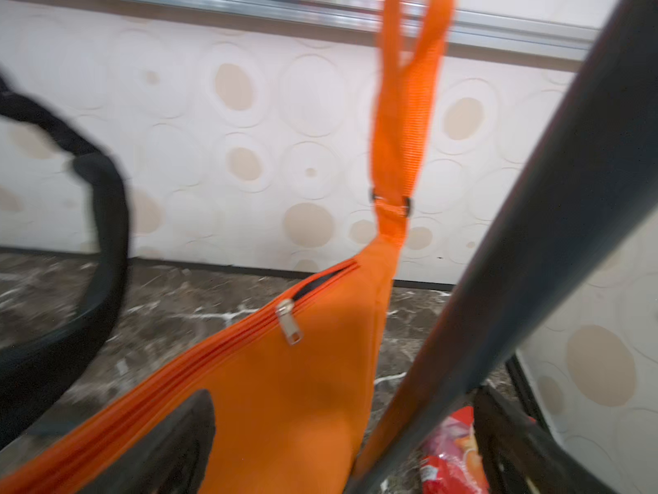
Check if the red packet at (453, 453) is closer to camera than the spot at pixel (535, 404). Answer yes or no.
yes

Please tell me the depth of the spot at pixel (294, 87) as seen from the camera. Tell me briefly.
About 15.4 inches from the camera.

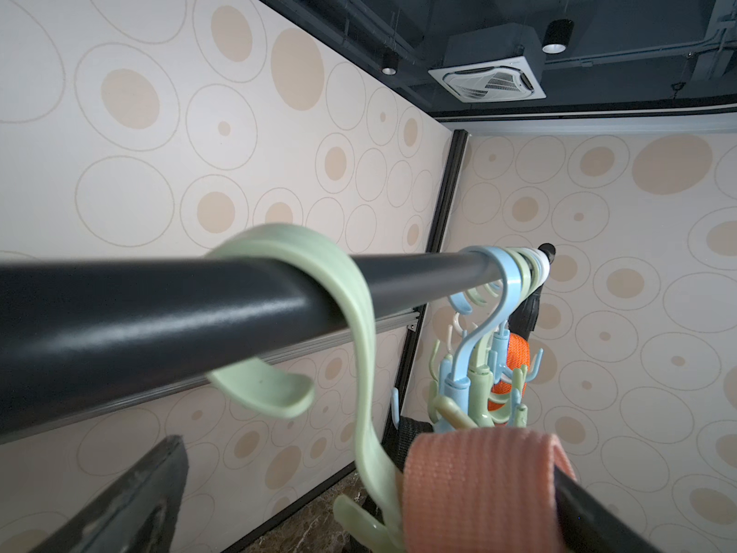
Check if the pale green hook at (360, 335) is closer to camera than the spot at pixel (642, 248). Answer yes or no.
yes

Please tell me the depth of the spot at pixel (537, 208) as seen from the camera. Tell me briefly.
About 31.4 inches from the camera.

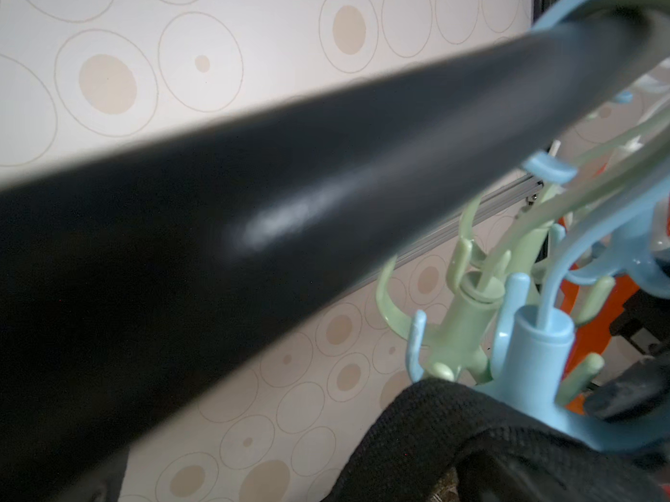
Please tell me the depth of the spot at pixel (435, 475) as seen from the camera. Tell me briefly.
About 3.6 inches from the camera.

